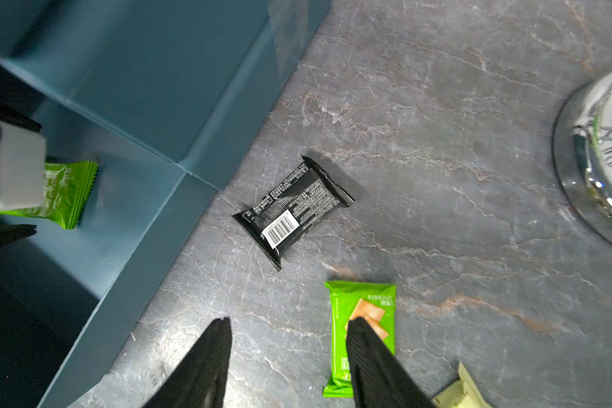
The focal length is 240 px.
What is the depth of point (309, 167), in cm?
18.8
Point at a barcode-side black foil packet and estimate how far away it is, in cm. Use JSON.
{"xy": [284, 215], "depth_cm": 18.2}
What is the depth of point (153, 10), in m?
0.082
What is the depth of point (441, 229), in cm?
19.1
